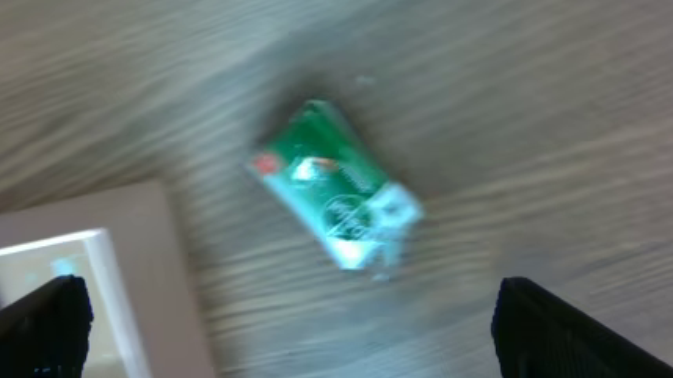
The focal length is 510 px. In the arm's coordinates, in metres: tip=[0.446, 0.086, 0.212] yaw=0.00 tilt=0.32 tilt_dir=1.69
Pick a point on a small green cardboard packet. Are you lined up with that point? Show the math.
Small green cardboard packet: at (314, 167)
Where the gripper would land: (300, 146)
Error right in the picture ≈ 0.008 m
Error up in the picture ≈ -0.011 m
Picture right, in the arm's axes = (cos(yaw), sin(yaw)) = (cos(0.00), sin(0.00)) = (1.000, 0.000)
Picture up, in the arm's axes = (-sin(yaw), cos(yaw)) = (0.000, 1.000)
Move = error right × picture right + error up × picture up = 0.008 × (1.000, 0.000) + (-0.011) × (0.000, 1.000) = (0.008, -0.011) m
Goal = tip + move = (0.446, 0.086) + (0.008, -0.011) = (0.454, 0.075) m
Length of the move = √(0.008² + (-0.011)²) = 0.014 m
Lined up (within 0.02 m)? 0.014 < 0.02, so yes
